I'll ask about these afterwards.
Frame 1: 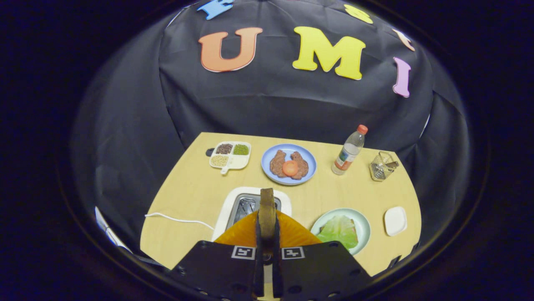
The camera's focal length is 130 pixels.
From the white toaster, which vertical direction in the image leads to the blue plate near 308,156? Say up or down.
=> up
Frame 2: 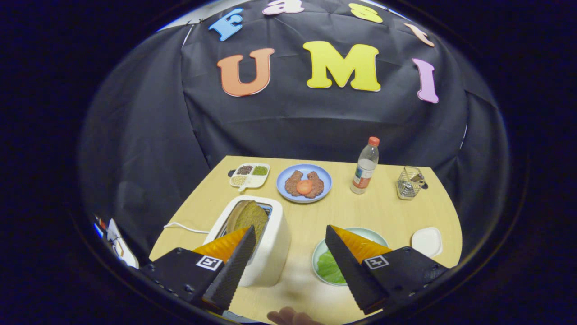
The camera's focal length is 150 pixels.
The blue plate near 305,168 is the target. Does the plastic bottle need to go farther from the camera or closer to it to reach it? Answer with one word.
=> farther
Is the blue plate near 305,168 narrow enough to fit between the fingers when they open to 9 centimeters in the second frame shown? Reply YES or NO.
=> NO.
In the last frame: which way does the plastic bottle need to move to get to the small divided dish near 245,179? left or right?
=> left
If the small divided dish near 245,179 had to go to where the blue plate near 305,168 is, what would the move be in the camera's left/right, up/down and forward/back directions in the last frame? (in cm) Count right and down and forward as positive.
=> (24.3, -5.1, 4.8)
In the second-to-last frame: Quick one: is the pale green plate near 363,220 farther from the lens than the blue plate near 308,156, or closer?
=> closer
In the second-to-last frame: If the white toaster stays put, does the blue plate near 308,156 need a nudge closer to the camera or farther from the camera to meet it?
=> closer
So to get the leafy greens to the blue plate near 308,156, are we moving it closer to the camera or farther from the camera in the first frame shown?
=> farther
